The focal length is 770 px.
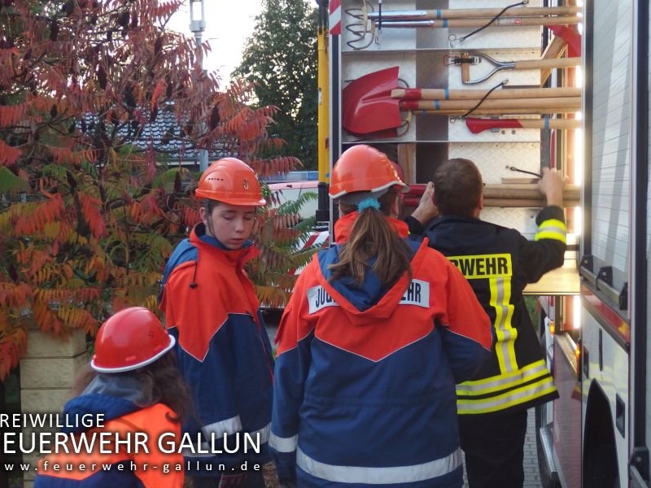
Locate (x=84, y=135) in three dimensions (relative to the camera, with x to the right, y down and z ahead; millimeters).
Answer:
(-1570, -707, 5061)

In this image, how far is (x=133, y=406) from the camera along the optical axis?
84.1 inches

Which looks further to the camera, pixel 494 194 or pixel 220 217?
pixel 494 194

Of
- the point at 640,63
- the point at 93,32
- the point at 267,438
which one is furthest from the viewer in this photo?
the point at 93,32

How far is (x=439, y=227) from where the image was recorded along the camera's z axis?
3.46 m

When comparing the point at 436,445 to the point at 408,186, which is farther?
the point at 408,186

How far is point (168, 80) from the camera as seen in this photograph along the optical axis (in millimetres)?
5263

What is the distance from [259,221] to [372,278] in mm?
3059

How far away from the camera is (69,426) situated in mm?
2061

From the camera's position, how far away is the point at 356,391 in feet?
8.21

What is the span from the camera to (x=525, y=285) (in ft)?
11.2

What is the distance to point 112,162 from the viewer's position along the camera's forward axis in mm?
4969

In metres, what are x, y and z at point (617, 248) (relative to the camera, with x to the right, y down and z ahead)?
(0.94, 0.01, 2.48)

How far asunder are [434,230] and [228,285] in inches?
37.6

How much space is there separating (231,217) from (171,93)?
6.64 ft

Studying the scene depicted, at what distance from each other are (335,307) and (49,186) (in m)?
3.08

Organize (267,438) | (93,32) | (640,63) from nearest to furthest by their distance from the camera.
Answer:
1. (640,63)
2. (267,438)
3. (93,32)

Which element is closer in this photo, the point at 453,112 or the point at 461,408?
the point at 461,408

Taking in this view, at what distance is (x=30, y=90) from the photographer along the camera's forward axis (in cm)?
495

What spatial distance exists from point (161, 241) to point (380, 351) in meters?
2.82

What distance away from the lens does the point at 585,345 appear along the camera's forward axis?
3057mm

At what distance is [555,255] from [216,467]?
67.9 inches

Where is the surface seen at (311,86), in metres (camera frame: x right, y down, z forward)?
(-0.56, -6.24, 30.74)
